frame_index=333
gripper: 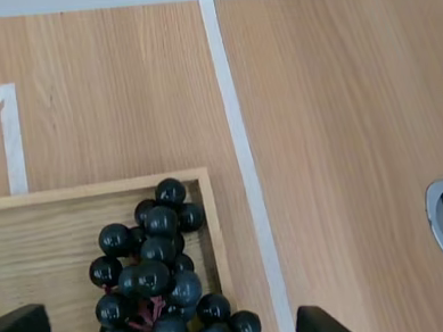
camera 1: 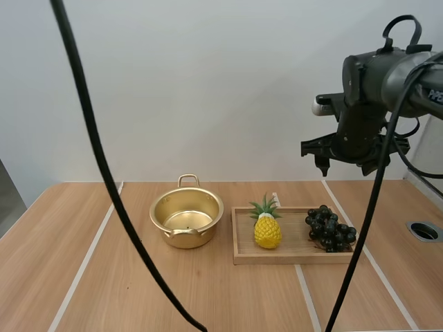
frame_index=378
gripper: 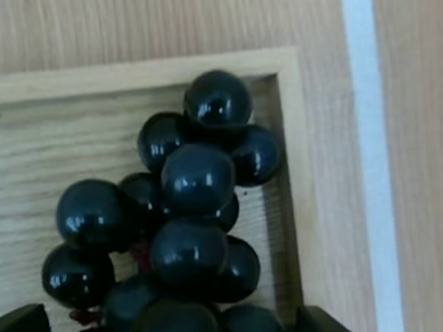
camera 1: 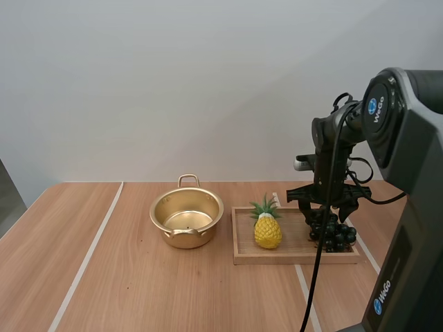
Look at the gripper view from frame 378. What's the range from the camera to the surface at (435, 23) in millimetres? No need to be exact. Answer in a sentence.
Looking through the camera, the surface at (435, 23) is about 179 mm away.
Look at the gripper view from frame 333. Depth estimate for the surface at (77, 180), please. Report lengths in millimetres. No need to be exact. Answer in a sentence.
The surface at (77, 180) is at a depth of 319 mm.
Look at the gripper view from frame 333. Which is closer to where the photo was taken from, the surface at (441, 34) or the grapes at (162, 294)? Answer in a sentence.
Of the surface at (441, 34) and the grapes at (162, 294), nearest the camera position is the grapes at (162, 294).
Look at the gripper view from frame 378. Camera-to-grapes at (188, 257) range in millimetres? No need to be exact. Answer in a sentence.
The grapes at (188, 257) have a depth from the camera of 112 mm.
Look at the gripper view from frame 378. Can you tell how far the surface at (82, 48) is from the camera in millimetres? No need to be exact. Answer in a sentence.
The distance from the camera to the surface at (82, 48) is 158 mm.
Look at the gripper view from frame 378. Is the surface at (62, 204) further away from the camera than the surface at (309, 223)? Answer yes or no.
no
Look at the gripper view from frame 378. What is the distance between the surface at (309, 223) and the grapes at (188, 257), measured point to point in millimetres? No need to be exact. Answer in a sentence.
The distance of the surface at (309, 223) from the grapes at (188, 257) is about 53 mm.
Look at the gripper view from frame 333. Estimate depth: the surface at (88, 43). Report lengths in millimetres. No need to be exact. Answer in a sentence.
The surface at (88, 43) has a depth from the camera of 355 mm.
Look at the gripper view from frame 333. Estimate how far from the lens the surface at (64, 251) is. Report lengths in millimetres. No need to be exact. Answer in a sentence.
The camera sees the surface at (64, 251) at a depth of 294 mm.
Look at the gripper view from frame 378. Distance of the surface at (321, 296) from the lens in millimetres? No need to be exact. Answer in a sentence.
The camera is separated from the surface at (321, 296) by 150 mm.
